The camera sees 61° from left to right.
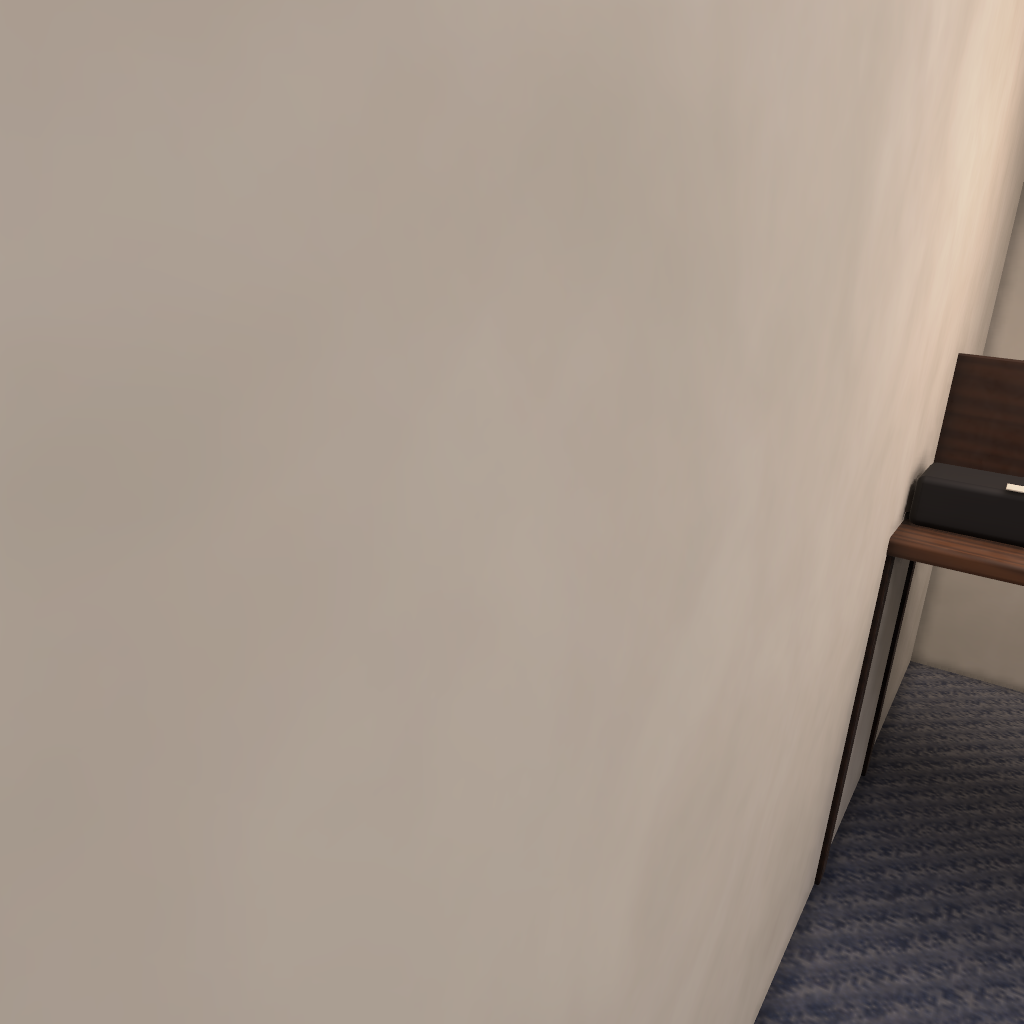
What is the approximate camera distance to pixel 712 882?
878mm

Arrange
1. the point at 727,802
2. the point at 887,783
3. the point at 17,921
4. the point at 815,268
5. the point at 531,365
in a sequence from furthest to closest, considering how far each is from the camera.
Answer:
the point at 887,783, the point at 727,802, the point at 815,268, the point at 531,365, the point at 17,921

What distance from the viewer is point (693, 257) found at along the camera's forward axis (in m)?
0.46

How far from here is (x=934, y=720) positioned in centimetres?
257.1

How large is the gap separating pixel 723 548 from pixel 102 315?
521 mm

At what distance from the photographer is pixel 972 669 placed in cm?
289.6

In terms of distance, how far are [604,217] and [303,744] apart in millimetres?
242

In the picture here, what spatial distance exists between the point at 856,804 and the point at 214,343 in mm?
2217

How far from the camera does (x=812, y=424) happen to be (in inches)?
31.86

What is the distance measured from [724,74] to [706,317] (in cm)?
12.5

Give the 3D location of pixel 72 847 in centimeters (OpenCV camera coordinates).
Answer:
(-10.4, 8.0, 20.7)

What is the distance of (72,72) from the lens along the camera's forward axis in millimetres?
168

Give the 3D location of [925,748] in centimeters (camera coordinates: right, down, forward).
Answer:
(113.8, 65.1, 239.9)

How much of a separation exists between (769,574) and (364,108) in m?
0.64

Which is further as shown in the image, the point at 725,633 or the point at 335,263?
the point at 725,633

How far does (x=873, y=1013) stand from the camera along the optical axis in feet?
4.85

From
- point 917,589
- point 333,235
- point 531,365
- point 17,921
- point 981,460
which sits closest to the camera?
point 17,921

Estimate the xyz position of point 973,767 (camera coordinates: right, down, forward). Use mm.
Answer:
(1230, 681, 2323)

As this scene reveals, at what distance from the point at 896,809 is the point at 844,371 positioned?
5.220 feet

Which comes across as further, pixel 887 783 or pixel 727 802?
pixel 887 783

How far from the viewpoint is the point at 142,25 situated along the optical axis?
0.582 ft

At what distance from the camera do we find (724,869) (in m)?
0.92

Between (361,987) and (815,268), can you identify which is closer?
(361,987)
